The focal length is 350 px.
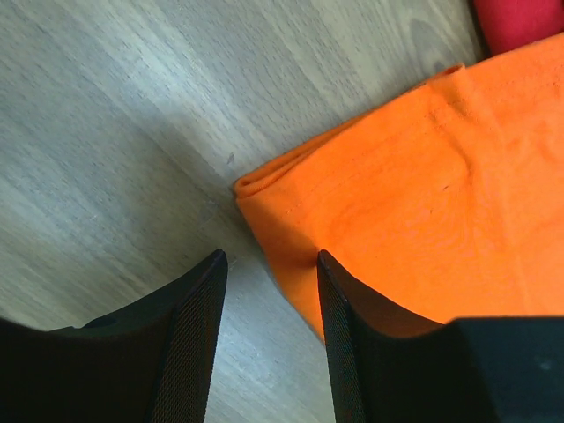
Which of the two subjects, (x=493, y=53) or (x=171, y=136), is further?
(x=493, y=53)

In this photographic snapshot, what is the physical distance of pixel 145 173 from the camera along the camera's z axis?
13.6 cm

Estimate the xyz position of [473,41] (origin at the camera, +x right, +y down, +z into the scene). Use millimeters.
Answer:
(95, -88, 172)

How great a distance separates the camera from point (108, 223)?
0.443ft

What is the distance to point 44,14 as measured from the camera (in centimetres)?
11.5

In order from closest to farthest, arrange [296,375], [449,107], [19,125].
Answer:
[19,125], [449,107], [296,375]

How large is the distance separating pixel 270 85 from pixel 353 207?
6.5 centimetres

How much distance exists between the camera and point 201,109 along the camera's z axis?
0.451 ft

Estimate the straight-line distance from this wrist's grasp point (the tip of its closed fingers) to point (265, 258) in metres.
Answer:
0.010

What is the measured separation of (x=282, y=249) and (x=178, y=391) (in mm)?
79

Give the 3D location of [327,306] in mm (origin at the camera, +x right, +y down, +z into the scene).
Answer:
(15, 31, 119)

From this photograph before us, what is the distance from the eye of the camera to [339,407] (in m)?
0.094

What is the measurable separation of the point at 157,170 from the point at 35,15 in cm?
6.3

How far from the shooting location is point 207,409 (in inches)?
6.52

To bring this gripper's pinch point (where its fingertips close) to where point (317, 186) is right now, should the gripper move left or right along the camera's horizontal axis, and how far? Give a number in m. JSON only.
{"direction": "right", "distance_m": 0.021}

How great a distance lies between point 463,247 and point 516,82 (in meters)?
0.083

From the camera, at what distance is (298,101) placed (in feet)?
0.490

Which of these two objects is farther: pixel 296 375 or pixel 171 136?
pixel 296 375

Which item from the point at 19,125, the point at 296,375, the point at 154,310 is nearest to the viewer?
the point at 154,310

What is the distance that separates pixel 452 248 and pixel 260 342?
111mm

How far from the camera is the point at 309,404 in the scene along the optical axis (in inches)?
7.28

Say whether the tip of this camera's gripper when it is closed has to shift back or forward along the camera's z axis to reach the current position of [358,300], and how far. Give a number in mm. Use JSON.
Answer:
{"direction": "back", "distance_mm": 57}

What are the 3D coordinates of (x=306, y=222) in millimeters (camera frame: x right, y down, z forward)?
(10, 3, 151)

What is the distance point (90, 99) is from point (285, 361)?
146mm

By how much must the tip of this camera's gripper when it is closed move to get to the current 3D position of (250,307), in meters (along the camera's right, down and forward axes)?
(-0.009, 0.025, 0.013)

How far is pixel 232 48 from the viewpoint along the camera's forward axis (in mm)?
136

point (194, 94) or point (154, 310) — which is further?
point (194, 94)
